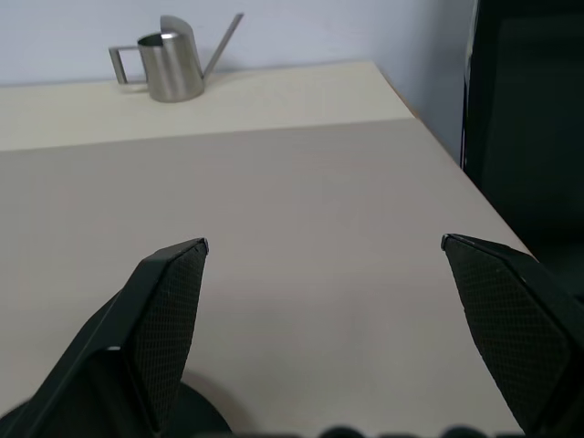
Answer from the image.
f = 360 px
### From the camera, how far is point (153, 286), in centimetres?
7.0 centimetres

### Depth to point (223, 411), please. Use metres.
0.182 metres

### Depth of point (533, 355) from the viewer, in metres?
0.067 metres

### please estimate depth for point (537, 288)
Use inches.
2.7 inches

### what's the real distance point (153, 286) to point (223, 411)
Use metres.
0.141 metres

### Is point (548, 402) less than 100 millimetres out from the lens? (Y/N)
Y

